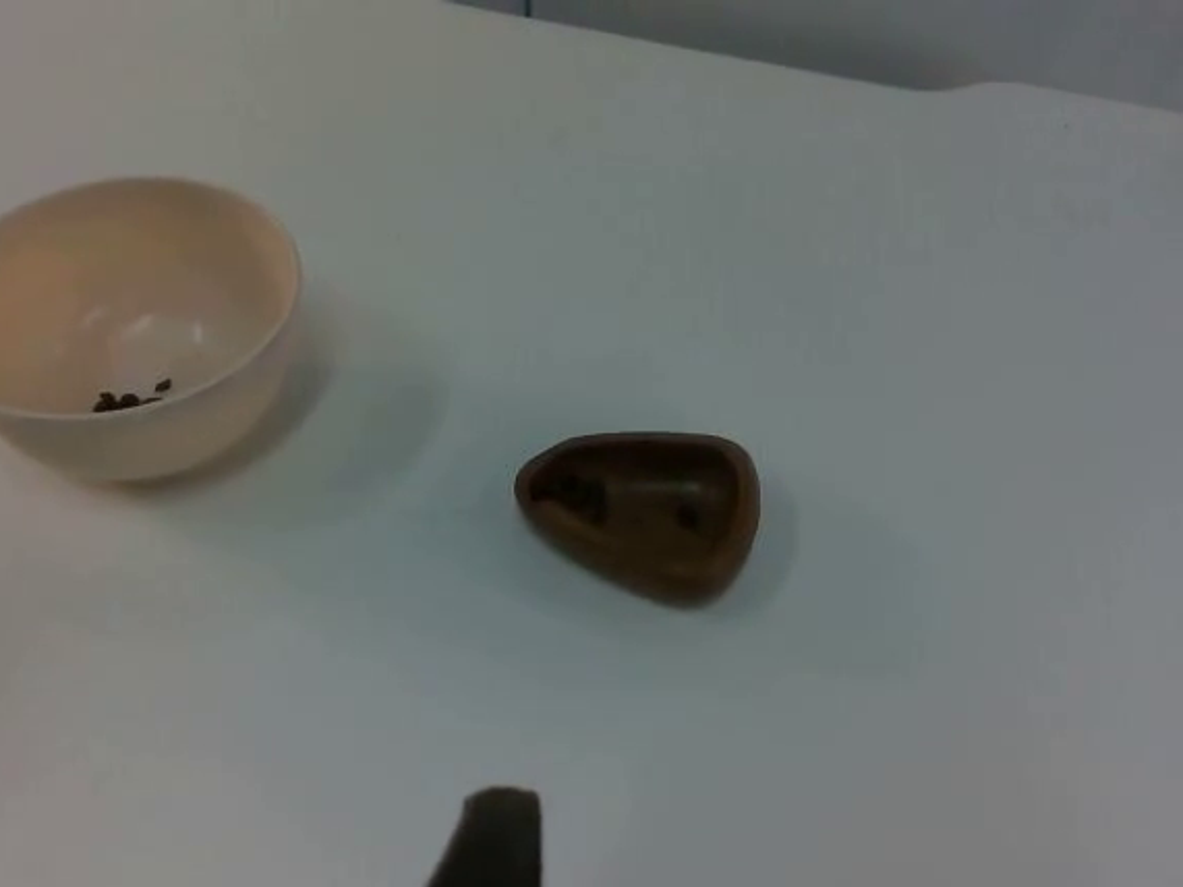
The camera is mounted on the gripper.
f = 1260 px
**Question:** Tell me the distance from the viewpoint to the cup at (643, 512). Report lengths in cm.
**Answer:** 49.6 cm

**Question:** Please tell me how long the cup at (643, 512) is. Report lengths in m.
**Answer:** 0.090 m

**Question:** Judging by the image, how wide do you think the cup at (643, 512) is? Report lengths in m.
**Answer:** 0.063 m

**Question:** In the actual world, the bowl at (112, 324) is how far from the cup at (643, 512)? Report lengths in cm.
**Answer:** 25.2 cm

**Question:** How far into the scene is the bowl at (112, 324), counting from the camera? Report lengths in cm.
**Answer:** 56.1 cm

